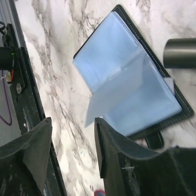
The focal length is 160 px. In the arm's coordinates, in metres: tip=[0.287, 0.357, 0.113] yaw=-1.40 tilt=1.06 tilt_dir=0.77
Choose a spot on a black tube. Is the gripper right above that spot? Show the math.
Black tube: at (190, 54)
Spot straight below the gripper: (124, 112)
Error right in the image ≈ 0.077 m
Error up in the image ≈ 0.058 m
Image right, in the arm's axes = (cos(yaw), sin(yaw)) = (cos(-1.40), sin(-1.40)) = (0.170, -0.985)
Image up, in the arm's axes = (-sin(yaw), cos(yaw)) = (0.985, 0.170)
Move = error right · image right + error up · image up = 0.077 · (0.170, -0.985) + 0.058 · (0.985, 0.170) = (0.070, -0.066) m
Goal = tip + move = (0.287, 0.357) + (0.070, -0.066) = (0.357, 0.291) m
Distance to move = √(0.070² + (-0.066)²) = 0.096 m
Lined up (within 0.02 m)? 0.096 ≥ 0.02, so no
